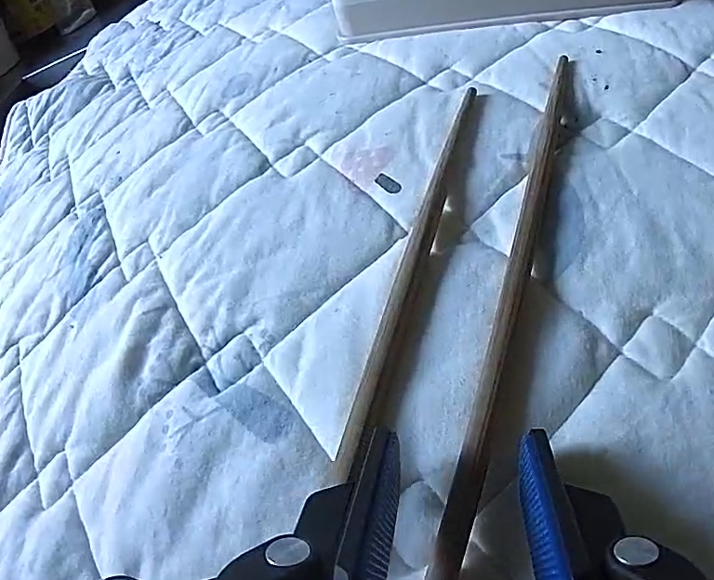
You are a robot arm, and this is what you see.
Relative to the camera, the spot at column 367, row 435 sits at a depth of 141 mm.
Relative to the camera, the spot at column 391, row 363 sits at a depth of 154 mm.
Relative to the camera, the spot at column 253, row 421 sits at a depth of 158 mm.
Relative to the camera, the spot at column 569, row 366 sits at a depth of 140 mm.
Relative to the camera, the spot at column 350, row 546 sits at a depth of 80 mm.
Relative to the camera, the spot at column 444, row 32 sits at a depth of 280 mm.
